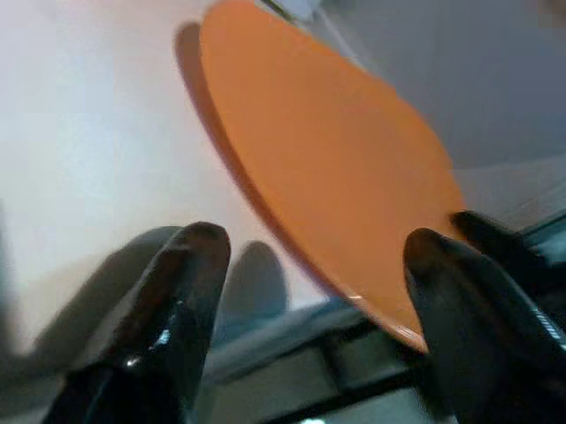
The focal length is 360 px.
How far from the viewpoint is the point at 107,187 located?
0.099m

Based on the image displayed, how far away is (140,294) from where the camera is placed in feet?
0.214

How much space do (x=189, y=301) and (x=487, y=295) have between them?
0.183 feet

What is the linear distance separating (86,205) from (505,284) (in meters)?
0.097

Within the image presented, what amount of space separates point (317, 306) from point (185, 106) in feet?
0.314

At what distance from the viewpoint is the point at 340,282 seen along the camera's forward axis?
0.464 ft

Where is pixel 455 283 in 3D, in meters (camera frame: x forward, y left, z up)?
(0.073, -0.034, -0.015)

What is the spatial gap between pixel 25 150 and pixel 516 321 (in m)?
0.112

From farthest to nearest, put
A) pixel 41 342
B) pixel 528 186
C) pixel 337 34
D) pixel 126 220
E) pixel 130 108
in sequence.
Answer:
1. pixel 337 34
2. pixel 528 186
3. pixel 130 108
4. pixel 126 220
5. pixel 41 342

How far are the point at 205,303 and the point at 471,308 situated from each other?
2.12 inches

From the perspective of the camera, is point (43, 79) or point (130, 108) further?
point (130, 108)

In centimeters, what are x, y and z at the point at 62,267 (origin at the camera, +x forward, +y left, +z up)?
(7.9, 5.0, -1.3)

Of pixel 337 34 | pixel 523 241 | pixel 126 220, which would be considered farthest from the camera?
pixel 337 34

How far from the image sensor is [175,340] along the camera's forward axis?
0.062m

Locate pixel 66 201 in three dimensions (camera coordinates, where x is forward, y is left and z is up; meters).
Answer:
(0.088, 0.055, 0.002)

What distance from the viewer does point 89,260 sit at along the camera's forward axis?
0.084 m

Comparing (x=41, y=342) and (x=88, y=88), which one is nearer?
(x=41, y=342)

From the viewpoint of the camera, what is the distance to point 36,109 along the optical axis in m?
0.096

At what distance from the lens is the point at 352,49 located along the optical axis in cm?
44.1

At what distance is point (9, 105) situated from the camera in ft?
0.298

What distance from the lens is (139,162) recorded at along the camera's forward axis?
11.3 cm

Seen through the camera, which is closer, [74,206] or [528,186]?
[74,206]

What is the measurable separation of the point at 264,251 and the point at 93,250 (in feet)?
0.198
